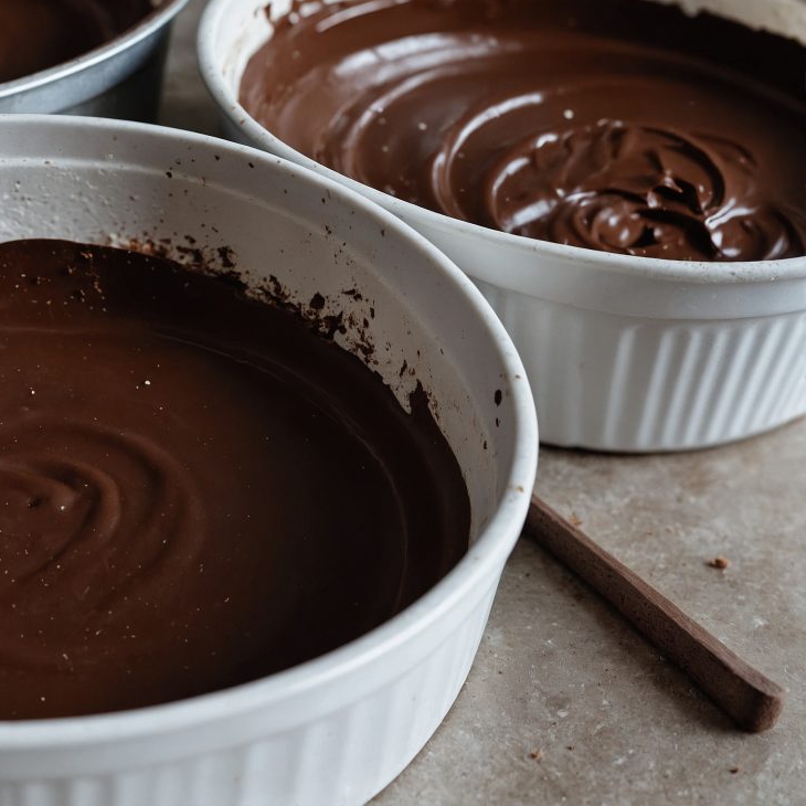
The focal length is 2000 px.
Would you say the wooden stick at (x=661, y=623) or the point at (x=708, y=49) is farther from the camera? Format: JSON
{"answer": "point at (x=708, y=49)"}

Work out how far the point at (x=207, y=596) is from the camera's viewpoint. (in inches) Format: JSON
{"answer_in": 12.9}

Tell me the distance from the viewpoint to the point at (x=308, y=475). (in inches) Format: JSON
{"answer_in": 13.6}

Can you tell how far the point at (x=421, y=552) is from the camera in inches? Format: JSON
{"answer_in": 13.0}

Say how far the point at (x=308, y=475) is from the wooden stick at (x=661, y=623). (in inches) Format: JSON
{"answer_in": 2.6}

